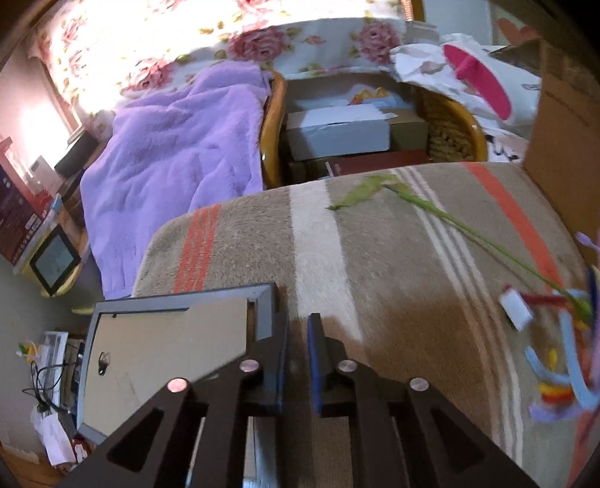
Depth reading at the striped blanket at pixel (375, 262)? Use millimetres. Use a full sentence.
In this image, the depth of the striped blanket at pixel (375, 262) is roughly 151 mm.

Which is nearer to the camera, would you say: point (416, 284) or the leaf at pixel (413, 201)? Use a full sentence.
Checking point (416, 284) against the leaf at pixel (413, 201), the one with less depth is point (416, 284).

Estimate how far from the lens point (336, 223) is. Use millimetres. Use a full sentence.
Seen from the camera, point (336, 223) lies at a depth of 179 mm.

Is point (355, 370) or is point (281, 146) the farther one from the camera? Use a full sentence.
Comparing point (355, 370) with point (281, 146), the object at greater depth is point (281, 146).

